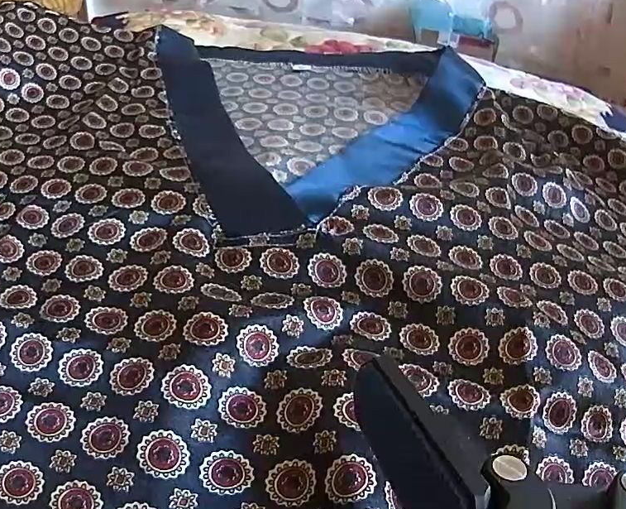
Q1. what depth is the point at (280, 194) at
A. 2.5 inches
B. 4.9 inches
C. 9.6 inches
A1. C.

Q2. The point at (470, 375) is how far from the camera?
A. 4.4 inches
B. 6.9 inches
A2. B.

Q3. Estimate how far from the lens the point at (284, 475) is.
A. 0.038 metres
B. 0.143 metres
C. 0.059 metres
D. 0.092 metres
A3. B.

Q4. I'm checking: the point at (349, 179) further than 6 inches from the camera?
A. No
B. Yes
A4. B.

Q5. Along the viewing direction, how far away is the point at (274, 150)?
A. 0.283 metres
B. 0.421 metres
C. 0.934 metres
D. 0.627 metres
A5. A.

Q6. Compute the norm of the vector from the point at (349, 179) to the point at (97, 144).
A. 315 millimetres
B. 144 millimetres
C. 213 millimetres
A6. B.

